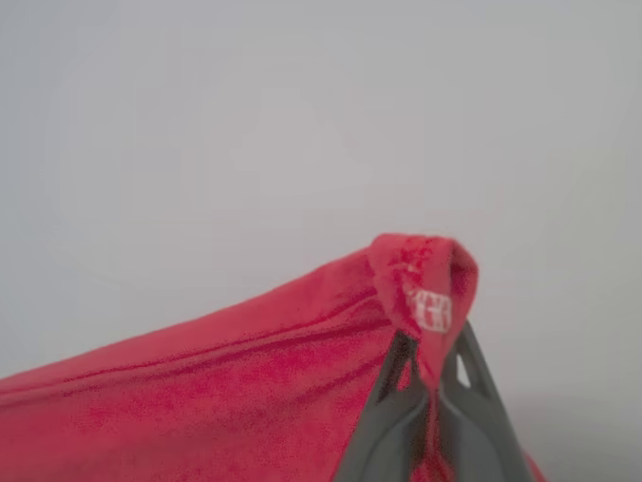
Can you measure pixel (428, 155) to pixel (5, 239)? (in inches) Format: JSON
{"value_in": 15}

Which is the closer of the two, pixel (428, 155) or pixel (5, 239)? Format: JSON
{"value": "pixel (428, 155)"}

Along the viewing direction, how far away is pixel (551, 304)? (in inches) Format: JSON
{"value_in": 12}

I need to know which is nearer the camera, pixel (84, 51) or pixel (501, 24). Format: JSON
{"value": "pixel (501, 24)"}

